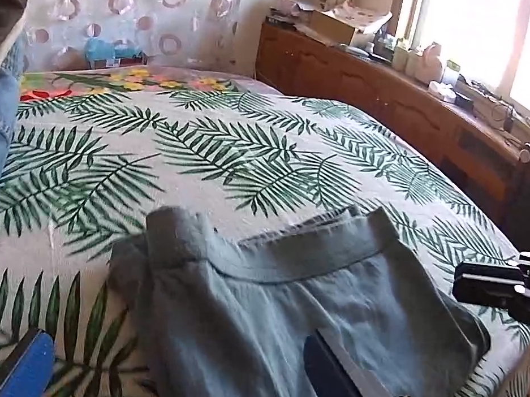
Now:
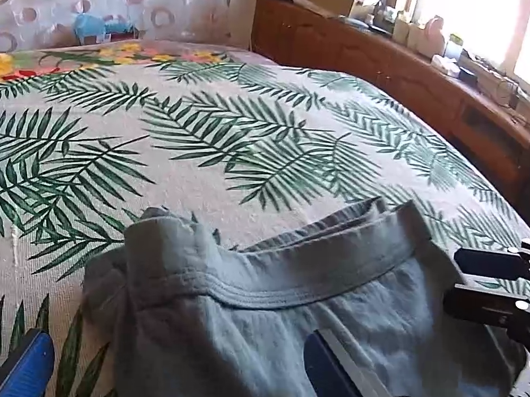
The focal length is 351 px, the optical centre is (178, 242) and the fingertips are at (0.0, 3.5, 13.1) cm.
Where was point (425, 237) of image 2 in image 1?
[392, 237]
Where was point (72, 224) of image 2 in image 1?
[98, 220]
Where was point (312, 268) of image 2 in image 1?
[290, 255]
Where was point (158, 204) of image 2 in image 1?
[168, 205]
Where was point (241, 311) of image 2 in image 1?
[232, 279]
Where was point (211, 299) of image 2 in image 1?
[209, 265]
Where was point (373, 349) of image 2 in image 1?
[339, 317]
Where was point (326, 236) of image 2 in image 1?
[303, 232]
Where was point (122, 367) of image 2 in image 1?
[140, 322]
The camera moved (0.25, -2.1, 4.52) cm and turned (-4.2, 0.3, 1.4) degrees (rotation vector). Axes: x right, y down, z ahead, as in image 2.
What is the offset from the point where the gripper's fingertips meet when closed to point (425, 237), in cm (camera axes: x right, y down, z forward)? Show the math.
Same point in image 1: (392, 237)
Lens distortion: too large to triangulate
Depth ~ 18.0 cm
Right of the camera ~ 15.5 cm
Down from the camera ~ -0.3 cm
Offset = (right, down, depth) - fingertips = (15.5, -0.3, 18.0) - (0.0, 3.5, 13.1) = (15.5, -3.8, 4.9) cm
Between the fingers? no
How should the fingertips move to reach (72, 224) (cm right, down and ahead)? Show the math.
Same point in image 1: (98, 220)
Lens distortion: small
Without the rotation = (98, 220) rotated by (4.2, -0.3, -1.4) degrees = (95, 196)
Parallax in y = 196 - 224 = -28 px
Pixels from centre = 196 - 242 = -46 px
Depth = (focal length * move down - pixels from centre * move ahead) / parallax = (351 * (-2.1) - (-46) * 4.52) / (-28) = (-737.1 - (-207.92)) / (-28) = -529.18 / (-28) = 18.9 cm
Right of the camera ~ -5.9 cm
Down from the camera ~ -1.0 cm
Offset = (right, down, depth) - fingertips = (-5.9, -1.0, 18.9) - (0.0, 3.5, 13.1) = (-5.9, -4.5, 5.8) cm
Between the fingers? no
